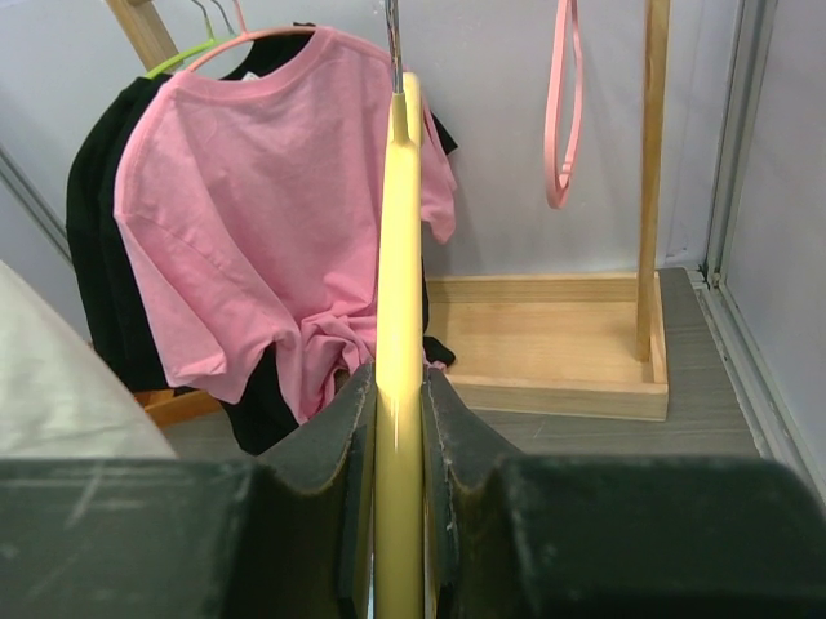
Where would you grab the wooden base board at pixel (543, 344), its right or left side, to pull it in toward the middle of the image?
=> left
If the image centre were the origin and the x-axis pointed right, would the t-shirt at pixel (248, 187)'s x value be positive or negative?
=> negative
